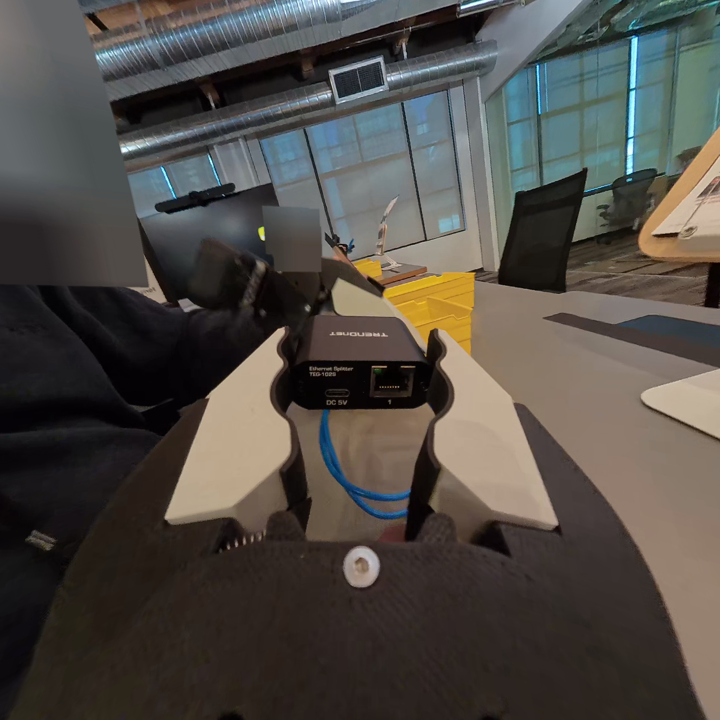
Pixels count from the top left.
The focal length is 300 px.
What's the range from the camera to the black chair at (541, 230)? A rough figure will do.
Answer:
Approximately 1.3 m.
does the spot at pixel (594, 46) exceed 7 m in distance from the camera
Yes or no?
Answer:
no
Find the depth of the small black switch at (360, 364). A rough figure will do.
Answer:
Roughly 0.1 m from the viewpoint.
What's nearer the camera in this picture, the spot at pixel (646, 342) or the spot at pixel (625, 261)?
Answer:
Pretty sure it's the spot at pixel (646, 342).
